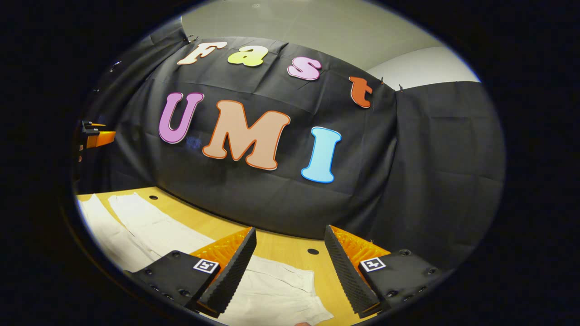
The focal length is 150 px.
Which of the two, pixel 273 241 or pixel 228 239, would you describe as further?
pixel 273 241

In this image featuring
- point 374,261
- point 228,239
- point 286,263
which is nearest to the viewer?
point 374,261

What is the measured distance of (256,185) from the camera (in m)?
0.66

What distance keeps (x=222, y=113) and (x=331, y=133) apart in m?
0.57

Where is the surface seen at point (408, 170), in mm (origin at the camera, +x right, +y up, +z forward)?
(773, -25, 728)

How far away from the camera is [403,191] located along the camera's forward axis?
71.4 centimetres

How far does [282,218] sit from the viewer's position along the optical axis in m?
0.68

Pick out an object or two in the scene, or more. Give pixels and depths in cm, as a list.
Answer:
- light wooden table [281, 246]: 57.3 cm

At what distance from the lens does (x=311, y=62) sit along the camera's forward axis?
0.73 metres

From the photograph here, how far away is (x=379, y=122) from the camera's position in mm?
835

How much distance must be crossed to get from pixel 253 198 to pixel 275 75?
0.76 metres

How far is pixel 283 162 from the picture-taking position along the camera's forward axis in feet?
2.27

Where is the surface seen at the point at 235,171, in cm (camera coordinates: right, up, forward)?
(-25.9, -2.5, 65.2)

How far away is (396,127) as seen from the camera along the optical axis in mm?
894

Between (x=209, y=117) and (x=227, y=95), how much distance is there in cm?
15.5

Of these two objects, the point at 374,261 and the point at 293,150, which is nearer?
the point at 374,261

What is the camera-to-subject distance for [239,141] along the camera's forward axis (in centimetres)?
64.3

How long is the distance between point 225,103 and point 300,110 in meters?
0.38
